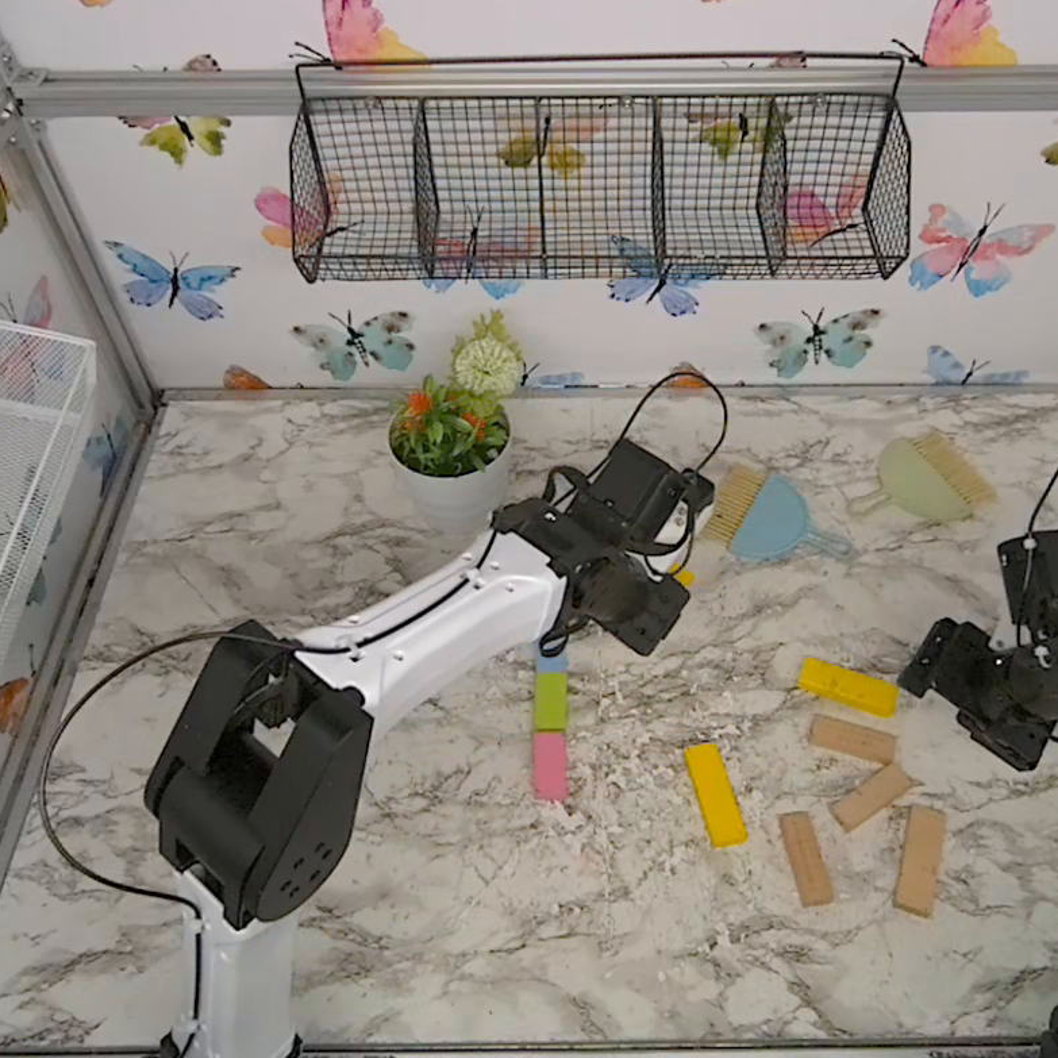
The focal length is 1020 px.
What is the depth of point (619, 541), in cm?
70.5
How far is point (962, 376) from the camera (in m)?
1.27
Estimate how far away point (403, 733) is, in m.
0.96
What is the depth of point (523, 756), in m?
0.94
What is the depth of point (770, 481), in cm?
113.9
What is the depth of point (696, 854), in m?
0.88
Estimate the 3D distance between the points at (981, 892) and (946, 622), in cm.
24.1
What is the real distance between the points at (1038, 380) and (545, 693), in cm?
74.8
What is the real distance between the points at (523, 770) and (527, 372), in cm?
52.2
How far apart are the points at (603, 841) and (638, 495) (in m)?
0.35
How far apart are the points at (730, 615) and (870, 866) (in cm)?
27.4
